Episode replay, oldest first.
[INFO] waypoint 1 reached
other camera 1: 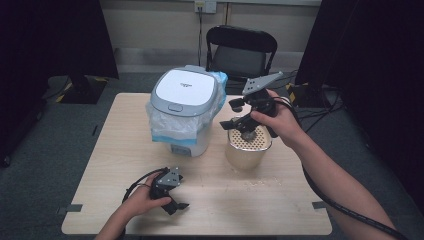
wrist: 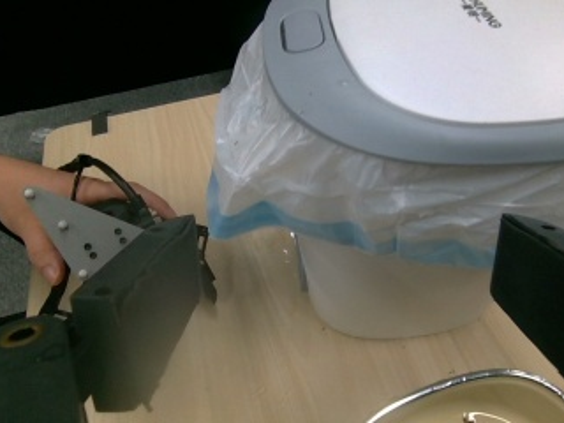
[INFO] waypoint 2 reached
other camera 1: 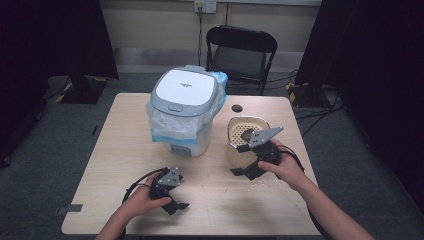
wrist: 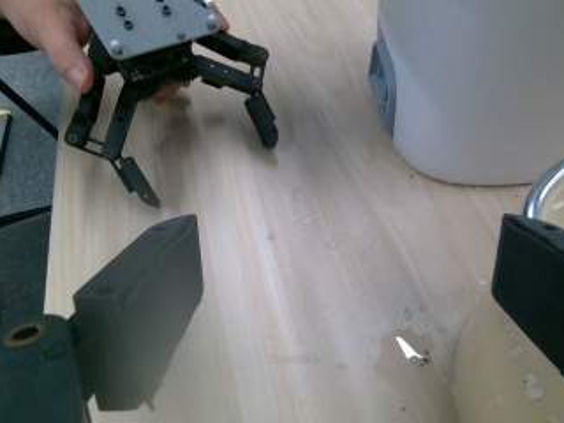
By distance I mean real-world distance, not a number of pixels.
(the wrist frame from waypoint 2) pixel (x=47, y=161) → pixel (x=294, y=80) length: 125.8 cm
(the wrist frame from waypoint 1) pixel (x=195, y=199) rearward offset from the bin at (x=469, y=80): 30.6 cm
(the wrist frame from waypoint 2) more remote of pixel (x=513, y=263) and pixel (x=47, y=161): Pixel (x=47, y=161)
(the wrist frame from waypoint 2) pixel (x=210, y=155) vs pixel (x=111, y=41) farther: Pixel (x=210, y=155)
